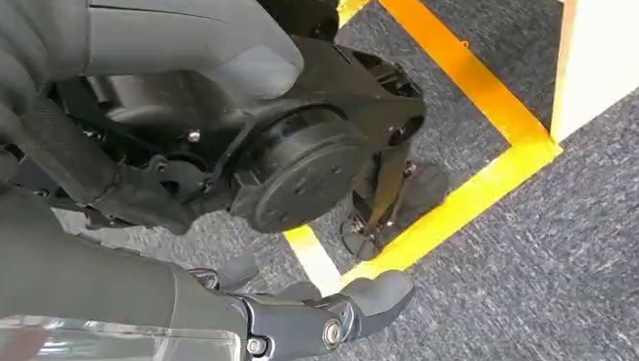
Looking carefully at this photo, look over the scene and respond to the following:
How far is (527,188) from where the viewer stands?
29.67 inches

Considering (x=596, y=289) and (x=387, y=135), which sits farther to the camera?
(x=596, y=289)

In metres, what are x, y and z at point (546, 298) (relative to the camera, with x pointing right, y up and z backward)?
(0.383, -0.199, -0.709)

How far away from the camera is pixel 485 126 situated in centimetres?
80.5

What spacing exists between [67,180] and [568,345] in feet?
2.529

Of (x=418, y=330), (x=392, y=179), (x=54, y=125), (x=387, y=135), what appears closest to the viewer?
(x=54, y=125)

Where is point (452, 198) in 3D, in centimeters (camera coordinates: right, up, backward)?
(25.4, -3.5, -80.2)

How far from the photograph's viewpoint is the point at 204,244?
1.028m

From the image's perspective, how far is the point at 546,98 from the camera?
76.9cm

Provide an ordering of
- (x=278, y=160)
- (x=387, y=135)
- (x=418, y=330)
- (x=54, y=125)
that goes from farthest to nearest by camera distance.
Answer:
(x=418, y=330)
(x=387, y=135)
(x=278, y=160)
(x=54, y=125)

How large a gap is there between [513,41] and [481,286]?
1.552 ft

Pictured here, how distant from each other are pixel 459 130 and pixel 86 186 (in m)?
0.750

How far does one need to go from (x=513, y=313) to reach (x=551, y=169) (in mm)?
263

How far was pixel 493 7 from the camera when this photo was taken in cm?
84.1

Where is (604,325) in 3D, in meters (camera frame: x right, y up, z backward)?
(0.452, -0.231, -0.672)

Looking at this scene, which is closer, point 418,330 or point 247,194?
point 247,194

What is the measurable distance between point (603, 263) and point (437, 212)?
274 mm

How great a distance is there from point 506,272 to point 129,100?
2.303 feet

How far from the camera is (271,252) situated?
949mm

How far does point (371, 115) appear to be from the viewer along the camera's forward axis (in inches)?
15.27

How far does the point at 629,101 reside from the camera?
0.714 metres

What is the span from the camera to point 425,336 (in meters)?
0.773

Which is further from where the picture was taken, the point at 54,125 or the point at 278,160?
the point at 278,160
